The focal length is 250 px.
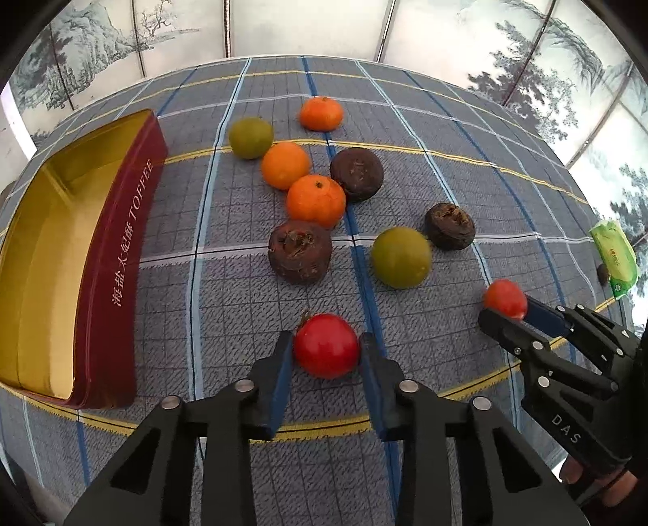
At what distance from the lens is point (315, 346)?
0.107 m

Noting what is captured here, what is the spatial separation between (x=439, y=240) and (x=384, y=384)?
0.388ft

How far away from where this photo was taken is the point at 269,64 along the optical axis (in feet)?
1.010

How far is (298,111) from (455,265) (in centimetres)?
22.2

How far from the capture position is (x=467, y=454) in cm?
5.2

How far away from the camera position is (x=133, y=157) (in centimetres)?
12.1

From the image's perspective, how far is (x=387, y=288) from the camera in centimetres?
14.9

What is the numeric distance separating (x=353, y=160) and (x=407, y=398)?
14.5cm

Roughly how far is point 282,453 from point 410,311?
110 millimetres

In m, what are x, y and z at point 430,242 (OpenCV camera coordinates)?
(0.077, -0.023, 0.170)

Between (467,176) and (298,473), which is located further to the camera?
(467,176)

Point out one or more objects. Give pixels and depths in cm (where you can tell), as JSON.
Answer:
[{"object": "green packet", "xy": [613, 259]}, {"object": "red tomato", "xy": [326, 352], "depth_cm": 10.6}, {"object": "open red toffee tin", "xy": [121, 259], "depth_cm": 11.2}]

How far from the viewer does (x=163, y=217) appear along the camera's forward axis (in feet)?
0.503

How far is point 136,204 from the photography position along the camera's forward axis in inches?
5.23

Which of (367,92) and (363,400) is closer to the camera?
(363,400)

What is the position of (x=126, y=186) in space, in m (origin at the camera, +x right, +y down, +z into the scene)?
(-0.130, -0.058, 0.117)

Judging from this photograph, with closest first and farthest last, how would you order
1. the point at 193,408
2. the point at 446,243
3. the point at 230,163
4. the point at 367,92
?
the point at 193,408 < the point at 446,243 < the point at 230,163 < the point at 367,92

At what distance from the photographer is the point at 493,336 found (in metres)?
0.130
